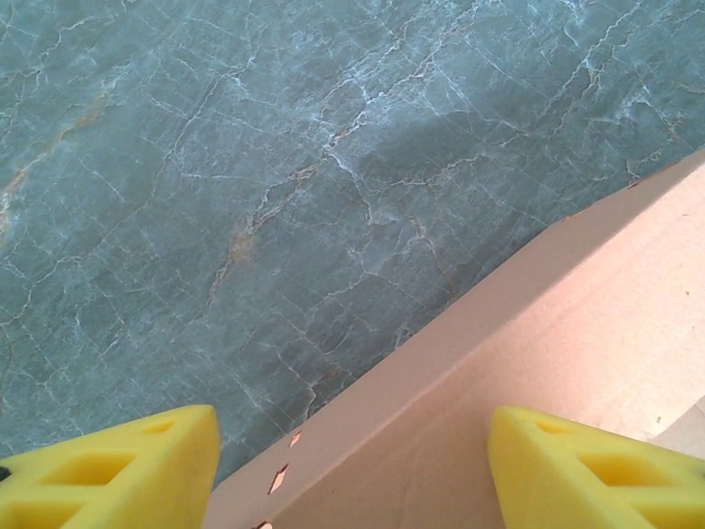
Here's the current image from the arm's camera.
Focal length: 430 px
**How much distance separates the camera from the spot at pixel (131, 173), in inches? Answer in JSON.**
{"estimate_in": 8.1}

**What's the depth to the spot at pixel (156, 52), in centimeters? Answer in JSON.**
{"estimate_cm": 21.6}

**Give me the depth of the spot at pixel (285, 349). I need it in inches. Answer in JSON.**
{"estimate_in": 7.7}

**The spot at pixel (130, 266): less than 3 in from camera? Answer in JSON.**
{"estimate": false}

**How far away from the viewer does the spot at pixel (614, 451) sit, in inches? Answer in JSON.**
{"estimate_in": 2.8}

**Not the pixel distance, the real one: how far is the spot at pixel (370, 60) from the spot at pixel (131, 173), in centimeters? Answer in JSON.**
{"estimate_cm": 13.0}

